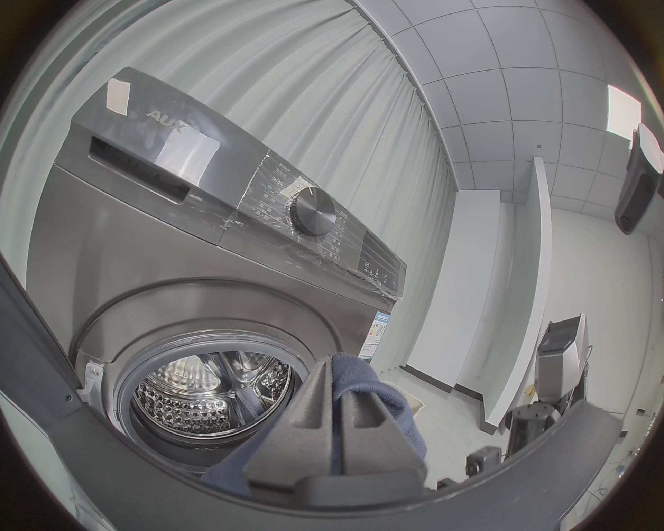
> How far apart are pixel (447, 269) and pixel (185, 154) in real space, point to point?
109.8in
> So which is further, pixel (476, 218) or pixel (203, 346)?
pixel (476, 218)
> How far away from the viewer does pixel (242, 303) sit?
7.9in
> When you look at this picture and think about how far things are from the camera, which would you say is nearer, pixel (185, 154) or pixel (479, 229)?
pixel (185, 154)
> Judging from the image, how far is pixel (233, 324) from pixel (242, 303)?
1.2in
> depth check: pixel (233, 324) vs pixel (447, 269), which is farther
pixel (447, 269)
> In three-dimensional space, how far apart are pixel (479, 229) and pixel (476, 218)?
7.3in
